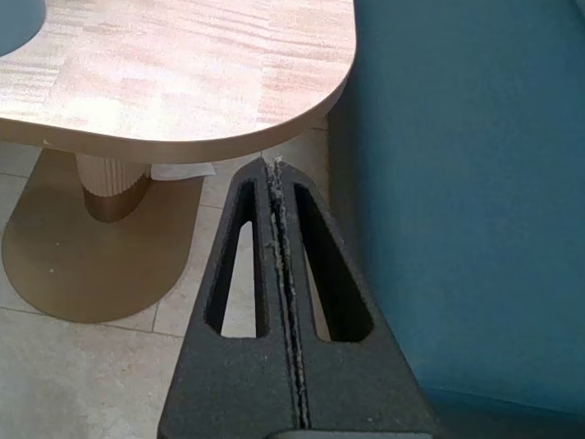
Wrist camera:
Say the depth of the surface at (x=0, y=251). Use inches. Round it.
Around 40 inches

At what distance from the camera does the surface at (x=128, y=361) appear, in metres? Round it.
Around 0.95 metres

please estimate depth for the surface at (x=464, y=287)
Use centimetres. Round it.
Around 67 centimetres

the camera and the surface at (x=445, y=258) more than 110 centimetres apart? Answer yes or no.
No

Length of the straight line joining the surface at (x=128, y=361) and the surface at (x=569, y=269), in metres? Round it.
Around 0.72 metres

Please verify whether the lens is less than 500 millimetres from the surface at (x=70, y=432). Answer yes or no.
No

